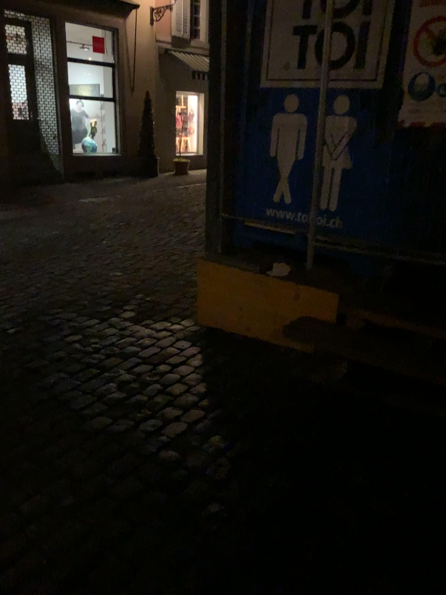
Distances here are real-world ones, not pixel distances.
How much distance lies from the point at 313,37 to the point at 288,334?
1658 mm

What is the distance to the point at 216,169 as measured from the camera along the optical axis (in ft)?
11.6

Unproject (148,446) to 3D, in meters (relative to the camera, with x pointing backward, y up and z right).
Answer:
(-2.26, -0.71, -0.34)

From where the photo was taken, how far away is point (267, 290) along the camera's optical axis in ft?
10.3

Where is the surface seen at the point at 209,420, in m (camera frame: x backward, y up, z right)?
(-2.44, -0.64, -0.06)

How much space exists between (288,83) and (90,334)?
212 centimetres

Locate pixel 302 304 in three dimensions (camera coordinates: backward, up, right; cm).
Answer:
(-300, -8, 49)

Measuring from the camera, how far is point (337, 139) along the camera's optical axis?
2.79m

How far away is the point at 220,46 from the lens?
10.3 ft

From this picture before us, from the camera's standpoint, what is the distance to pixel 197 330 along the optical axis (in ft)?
11.5

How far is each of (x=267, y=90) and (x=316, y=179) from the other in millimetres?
617

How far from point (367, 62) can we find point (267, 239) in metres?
1.28

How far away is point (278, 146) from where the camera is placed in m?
3.01

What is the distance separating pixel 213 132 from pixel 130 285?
1.70 meters

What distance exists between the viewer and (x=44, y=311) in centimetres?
400

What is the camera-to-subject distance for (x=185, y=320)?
3.69m

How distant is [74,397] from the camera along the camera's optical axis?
107 inches
